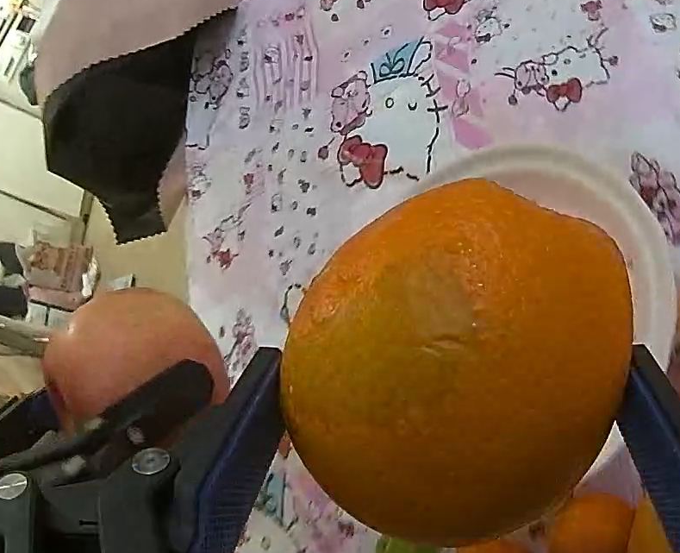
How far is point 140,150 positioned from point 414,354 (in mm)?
558

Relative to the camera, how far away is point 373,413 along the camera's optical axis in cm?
9.0

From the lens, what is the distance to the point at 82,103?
0.481m

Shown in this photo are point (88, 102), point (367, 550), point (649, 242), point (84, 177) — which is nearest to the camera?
point (649, 242)

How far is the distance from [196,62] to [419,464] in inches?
23.86

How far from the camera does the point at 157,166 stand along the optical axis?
0.590 metres

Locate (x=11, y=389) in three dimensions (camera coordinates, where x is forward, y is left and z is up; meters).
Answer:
(1.330, 0.985, -0.351)

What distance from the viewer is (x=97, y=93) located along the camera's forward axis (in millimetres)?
488

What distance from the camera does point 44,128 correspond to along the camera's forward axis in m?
0.484

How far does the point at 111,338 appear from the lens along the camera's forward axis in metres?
0.179

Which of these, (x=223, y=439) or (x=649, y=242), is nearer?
(x=223, y=439)

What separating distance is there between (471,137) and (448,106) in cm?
3.6

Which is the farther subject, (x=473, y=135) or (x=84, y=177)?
(x=84, y=177)

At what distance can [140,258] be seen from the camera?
184.1cm

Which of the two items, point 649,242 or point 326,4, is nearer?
point 649,242

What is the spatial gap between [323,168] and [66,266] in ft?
7.169

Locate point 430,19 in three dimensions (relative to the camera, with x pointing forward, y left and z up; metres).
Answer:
(0.400, -0.069, 0.212)

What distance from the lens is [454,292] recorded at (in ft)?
0.290

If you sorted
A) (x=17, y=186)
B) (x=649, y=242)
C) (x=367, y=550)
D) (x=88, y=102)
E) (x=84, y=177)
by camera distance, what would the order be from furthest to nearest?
1. (x=17, y=186)
2. (x=84, y=177)
3. (x=88, y=102)
4. (x=367, y=550)
5. (x=649, y=242)

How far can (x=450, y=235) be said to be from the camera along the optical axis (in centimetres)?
9.3

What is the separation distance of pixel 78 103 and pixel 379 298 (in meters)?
0.508

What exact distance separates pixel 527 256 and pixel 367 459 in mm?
46

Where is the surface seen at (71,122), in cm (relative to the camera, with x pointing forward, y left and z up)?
(48.8, 28.8, 14.7)
